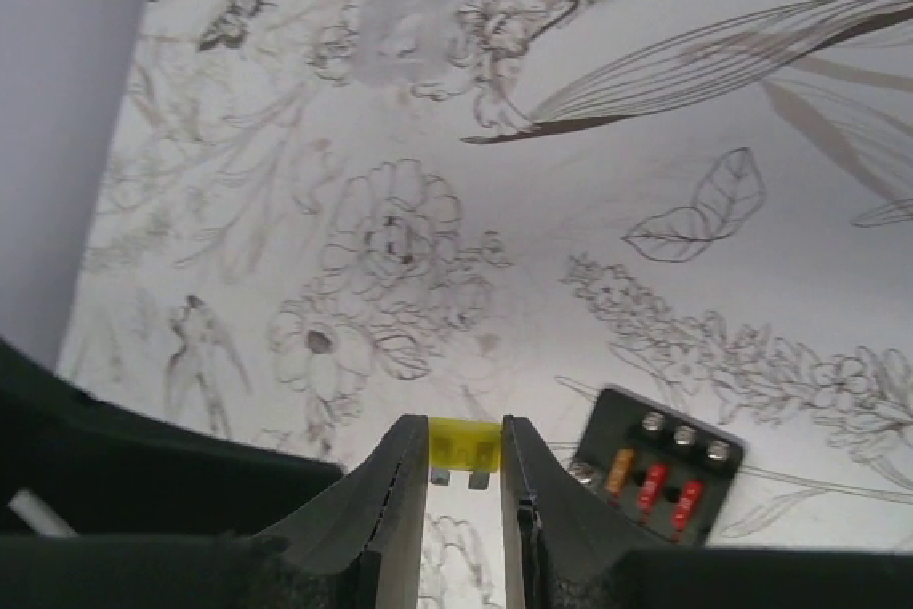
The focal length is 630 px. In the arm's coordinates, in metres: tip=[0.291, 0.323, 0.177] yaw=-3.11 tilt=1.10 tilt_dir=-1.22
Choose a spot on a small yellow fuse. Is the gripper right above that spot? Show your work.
Small yellow fuse: pixel (463, 444)
Where the gripper would land: (455, 432)
Offset right in the image ≈ 0.002 m
Offset up in the image ≈ -0.002 m
Image right, in the arm's axes = (cos(yaw), sin(yaw)) = (cos(-3.11), sin(-3.11)) = (-1.000, -0.032)
Image up, in the arm's axes = (-sin(yaw), cos(yaw)) = (0.032, -1.000)
Move = offset right * image right + offset up * image up = 0.002 * (-1.000, -0.032) + (-0.002) * (0.032, -1.000) = (-0.002, 0.002) m
Target = tip + move = (0.291, 0.323) + (-0.002, 0.002) = (0.289, 0.325) m
Length of the move = sqrt((-0.002)^2 + 0.002^2) = 0.003 m
Lined up (within 0.02 m)? 0.003 < 0.02, so yes
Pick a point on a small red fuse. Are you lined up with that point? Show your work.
Small red fuse: pixel (655, 476)
Where the gripper would land: (455, 432)
Offset right in the image ≈ 0.008 m
Offset up in the image ≈ -0.016 m
Image right, in the arm's axes = (cos(yaw), sin(yaw)) = (cos(-3.11), sin(-3.11)) = (-1.000, -0.032)
Image up, in the arm's axes = (-sin(yaw), cos(yaw)) = (0.032, -1.000)
Move = offset right * image right + offset up * image up = 0.008 * (-1.000, -0.032) + (-0.016) * (0.032, -1.000) = (-0.009, 0.016) m
Target = tip + move = (0.291, 0.323) + (-0.009, 0.016) = (0.282, 0.339) m
Length of the move = sqrt((-0.009)^2 + 0.016^2) = 0.018 m
Lined up (within 0.02 m)? 0.018 < 0.02, so yes
